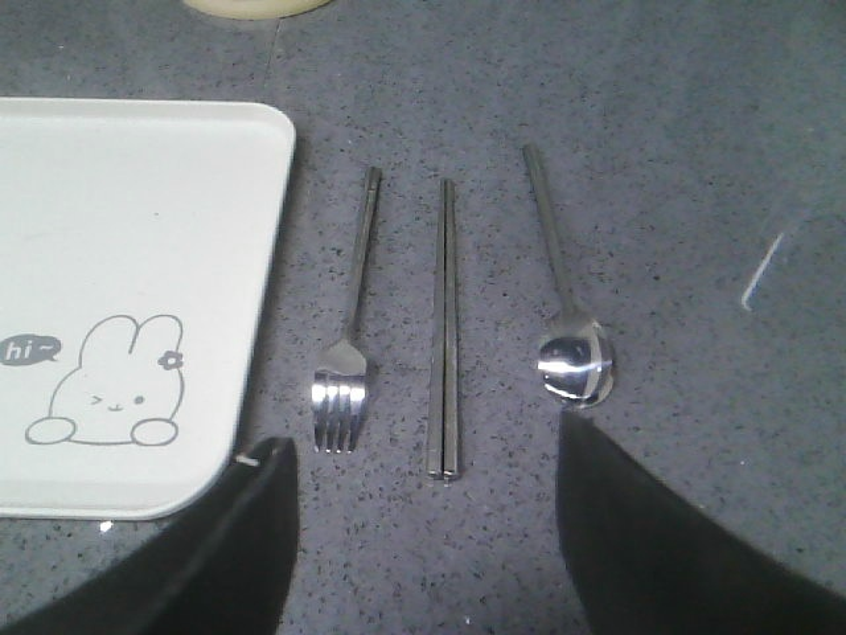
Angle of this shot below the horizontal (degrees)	55°
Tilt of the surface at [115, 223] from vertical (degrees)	90°
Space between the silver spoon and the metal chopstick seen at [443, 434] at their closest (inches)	1.6 inches
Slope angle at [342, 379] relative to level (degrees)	6°
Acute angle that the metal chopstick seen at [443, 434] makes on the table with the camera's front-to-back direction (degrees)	1°
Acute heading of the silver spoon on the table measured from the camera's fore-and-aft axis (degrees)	2°
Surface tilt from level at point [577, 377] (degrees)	4°
